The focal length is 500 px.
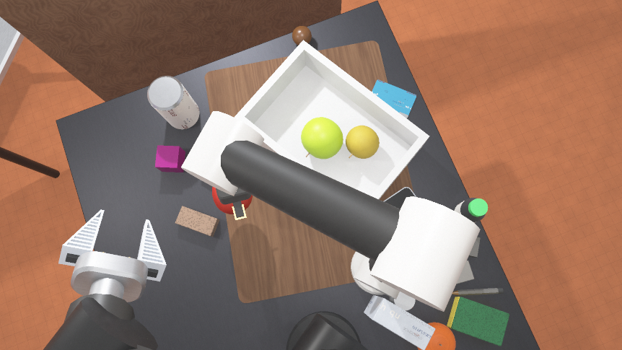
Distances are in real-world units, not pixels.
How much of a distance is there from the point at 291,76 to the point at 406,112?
0.24m

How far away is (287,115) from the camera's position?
1003mm

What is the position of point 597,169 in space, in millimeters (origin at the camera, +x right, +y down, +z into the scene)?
(946, -19, 1658)

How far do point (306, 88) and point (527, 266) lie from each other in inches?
40.37

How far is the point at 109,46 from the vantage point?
1.20 meters

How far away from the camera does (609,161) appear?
1.66 m

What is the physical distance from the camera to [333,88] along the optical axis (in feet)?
3.32

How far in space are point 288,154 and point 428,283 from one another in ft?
1.71

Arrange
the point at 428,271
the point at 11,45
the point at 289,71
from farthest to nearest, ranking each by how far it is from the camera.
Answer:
the point at 11,45 → the point at 289,71 → the point at 428,271

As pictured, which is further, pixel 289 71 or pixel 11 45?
pixel 11 45

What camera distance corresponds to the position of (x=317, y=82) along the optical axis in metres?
1.01

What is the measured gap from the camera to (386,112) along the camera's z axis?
3.036 ft

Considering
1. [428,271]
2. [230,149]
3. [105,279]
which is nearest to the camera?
[428,271]

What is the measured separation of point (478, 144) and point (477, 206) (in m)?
0.89

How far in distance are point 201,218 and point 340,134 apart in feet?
1.00

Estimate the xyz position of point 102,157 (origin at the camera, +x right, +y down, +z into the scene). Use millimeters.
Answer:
(-416, -35, 1001)

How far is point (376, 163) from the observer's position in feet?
3.21

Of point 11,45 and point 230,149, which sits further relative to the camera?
point 11,45

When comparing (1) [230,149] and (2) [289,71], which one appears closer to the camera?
(1) [230,149]

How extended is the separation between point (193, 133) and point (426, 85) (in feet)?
3.26

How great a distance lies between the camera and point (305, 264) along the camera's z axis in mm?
945

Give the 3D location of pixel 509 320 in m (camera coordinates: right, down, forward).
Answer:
(0.362, 0.266, 0.914)

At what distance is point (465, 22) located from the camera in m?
1.78
